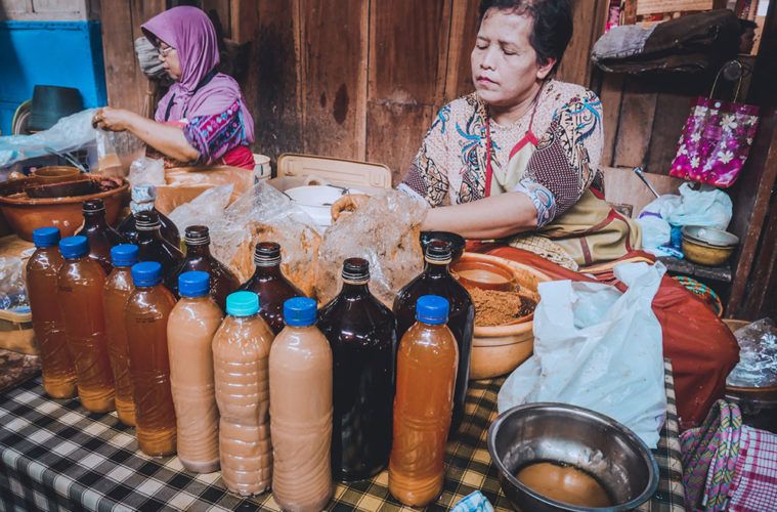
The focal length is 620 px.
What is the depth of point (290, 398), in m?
0.65
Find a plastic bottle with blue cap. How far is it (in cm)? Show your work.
Location: (424, 403)
Endpoints: (414, 506), (434, 295)
Apparent size = sqrt((434 - 414)^2 + (506 - 295)^2) = 212 px
True size ≈ 23.3 cm
Depth = focal length * true size / apparent size = 620 * 23.3 / 212 = 68.1 cm
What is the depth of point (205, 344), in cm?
69.2
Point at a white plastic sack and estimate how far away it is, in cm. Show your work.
Location: (598, 351)
Endpoints: (565, 402), (657, 263)
Apparent size = sqrt((657 - 565)^2 + (402 - 263)^2) = 167 px
True size ≈ 22.6 cm
Depth = focal length * true size / apparent size = 620 * 22.6 / 167 = 83.9 cm
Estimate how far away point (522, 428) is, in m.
0.78
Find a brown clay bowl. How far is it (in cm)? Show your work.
Location: (507, 337)
Endpoints: (495, 376), (513, 261)
Apparent size = sqrt((513 - 495)^2 + (376 - 261)^2) = 116 px
True size ≈ 17.0 cm
Depth = focal length * true size / apparent size = 620 * 17.0 / 116 = 90.9 cm
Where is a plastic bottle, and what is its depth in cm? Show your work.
Location: (359, 375)
Endpoints: (357, 258), (363, 477)
Apparent size = sqrt((363 - 357)^2 + (477 - 258)^2) = 219 px
True size ≈ 25.0 cm
Depth = focal length * true size / apparent size = 620 * 25.0 / 219 = 70.8 cm
